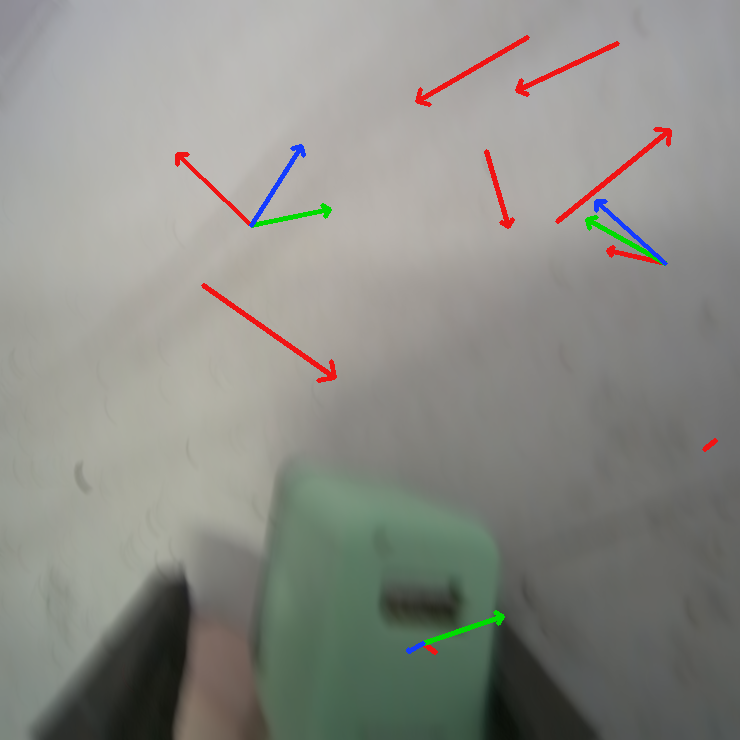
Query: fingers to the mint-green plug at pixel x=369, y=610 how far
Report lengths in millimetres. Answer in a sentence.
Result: Measured at the fingertips, my distance to the mint-green plug at pixel x=369, y=610 is 36 mm.
